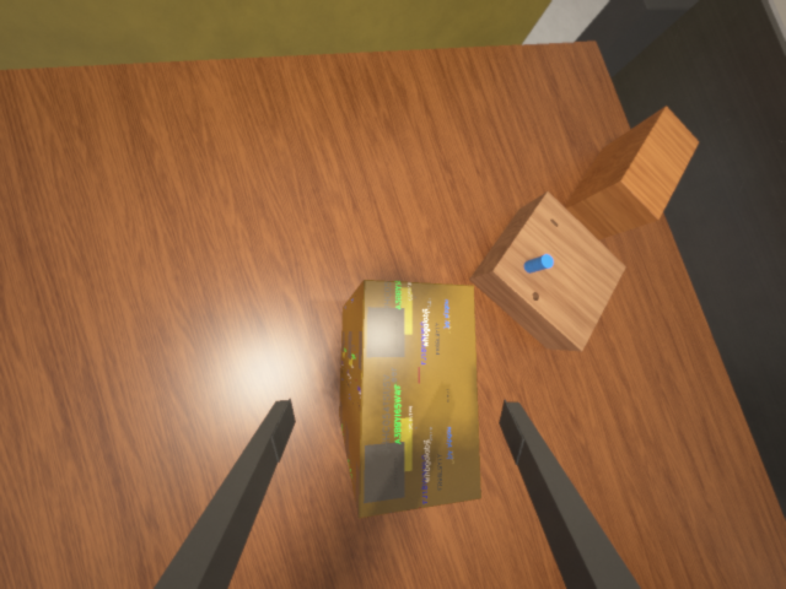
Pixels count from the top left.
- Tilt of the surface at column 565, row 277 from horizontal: 0 degrees
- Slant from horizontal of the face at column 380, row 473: 0 degrees
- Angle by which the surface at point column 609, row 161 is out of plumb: 0 degrees
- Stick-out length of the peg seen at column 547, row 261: 2.8 cm
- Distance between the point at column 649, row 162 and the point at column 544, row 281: 21.5 cm
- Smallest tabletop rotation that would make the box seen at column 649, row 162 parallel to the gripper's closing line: 51 degrees
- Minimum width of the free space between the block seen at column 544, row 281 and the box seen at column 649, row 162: 4.9 cm
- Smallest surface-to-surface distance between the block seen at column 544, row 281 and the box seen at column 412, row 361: 10.6 cm
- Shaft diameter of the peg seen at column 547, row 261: 1.6 cm
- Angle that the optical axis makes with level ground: 74 degrees
